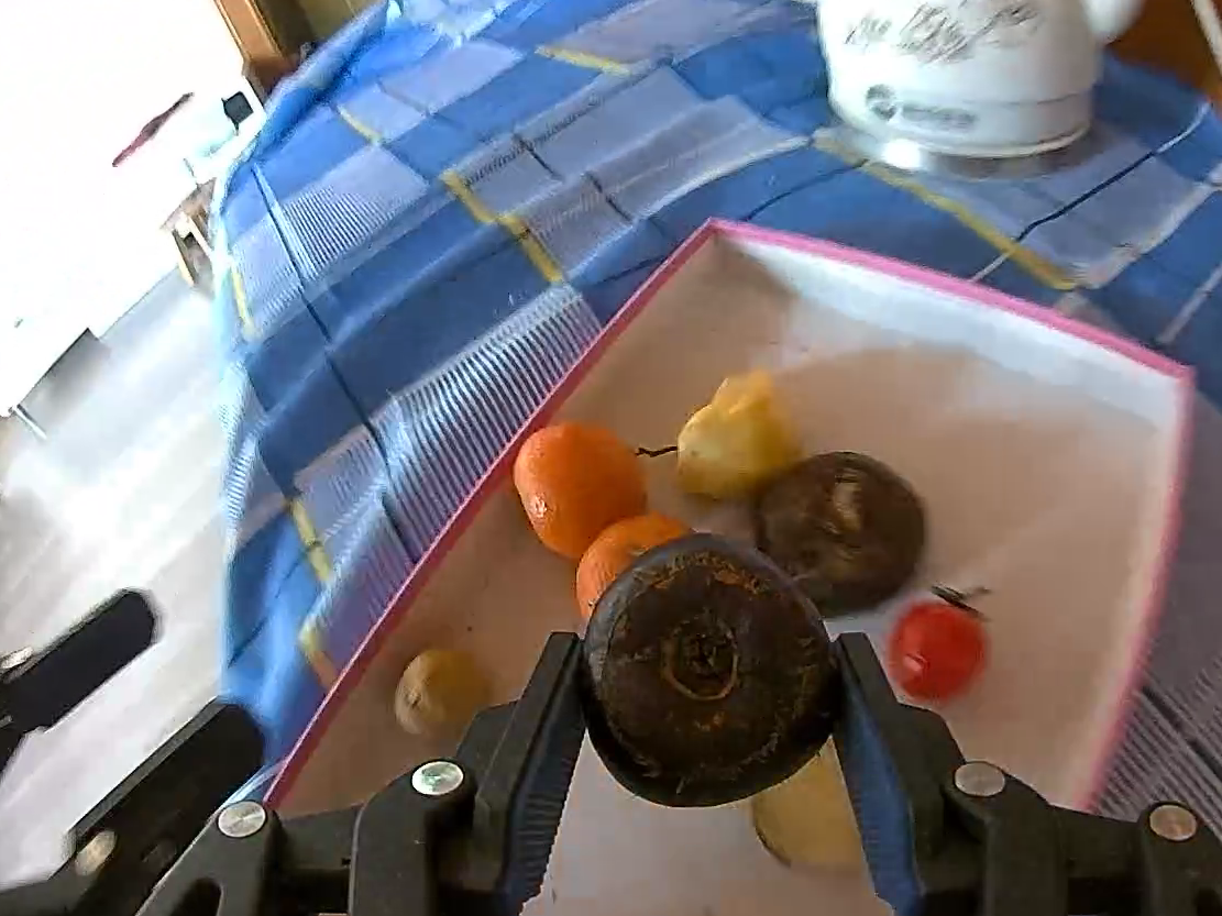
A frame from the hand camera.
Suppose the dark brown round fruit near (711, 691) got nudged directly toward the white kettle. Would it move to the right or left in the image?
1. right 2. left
1
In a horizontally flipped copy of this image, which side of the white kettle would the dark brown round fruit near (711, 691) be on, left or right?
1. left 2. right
2
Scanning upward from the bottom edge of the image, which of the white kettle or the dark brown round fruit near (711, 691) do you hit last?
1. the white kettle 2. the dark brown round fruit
1
